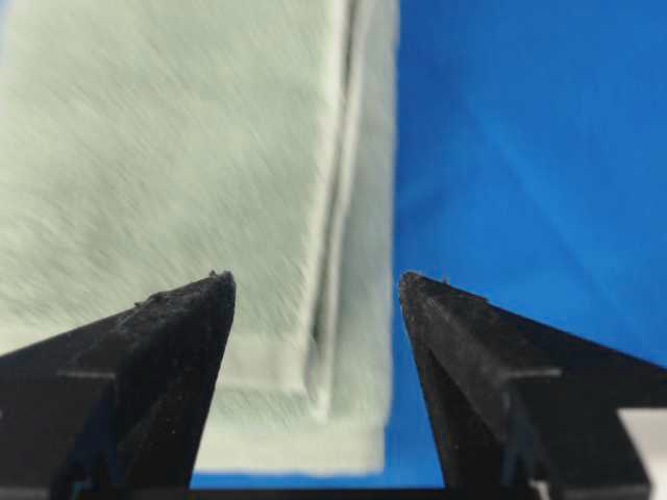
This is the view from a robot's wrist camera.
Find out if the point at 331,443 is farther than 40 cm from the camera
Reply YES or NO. NO
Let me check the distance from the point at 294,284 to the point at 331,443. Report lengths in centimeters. 6.9 cm
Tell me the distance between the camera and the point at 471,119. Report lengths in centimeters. 36.3 cm
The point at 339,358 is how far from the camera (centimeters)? 28.2 cm
